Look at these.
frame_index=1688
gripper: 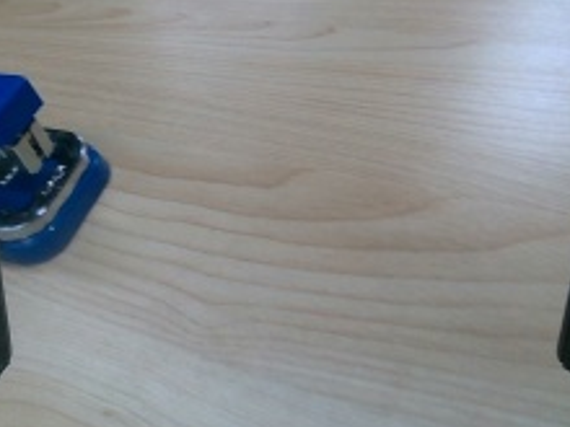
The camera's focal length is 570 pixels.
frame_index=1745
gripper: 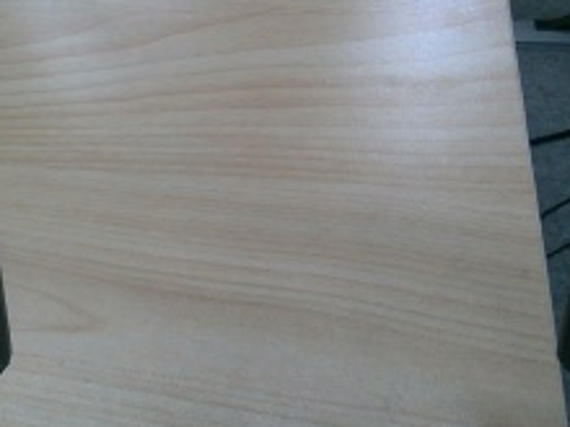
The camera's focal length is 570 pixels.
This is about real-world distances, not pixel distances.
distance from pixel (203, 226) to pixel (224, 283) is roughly 0.02 m
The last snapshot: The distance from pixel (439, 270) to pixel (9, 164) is 0.13 m.
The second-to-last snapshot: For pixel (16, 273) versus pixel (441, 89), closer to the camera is pixel (16, 273).
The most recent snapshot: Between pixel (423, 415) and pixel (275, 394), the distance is 0.03 m.
